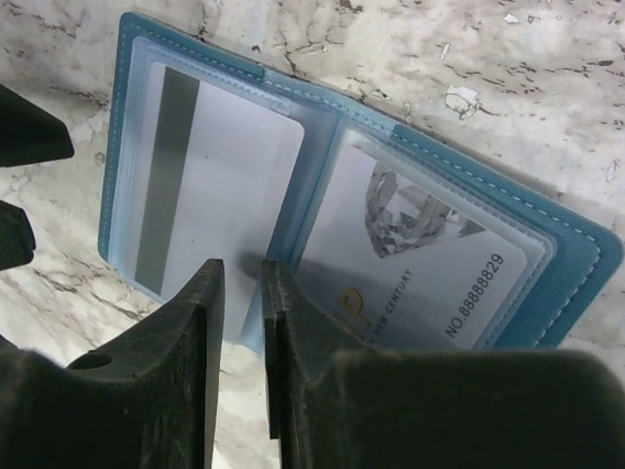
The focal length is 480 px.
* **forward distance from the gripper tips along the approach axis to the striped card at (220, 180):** 21 mm.
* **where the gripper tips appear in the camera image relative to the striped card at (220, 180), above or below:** Below.
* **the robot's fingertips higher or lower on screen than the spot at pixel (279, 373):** Higher.
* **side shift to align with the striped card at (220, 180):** Left 7 mm.
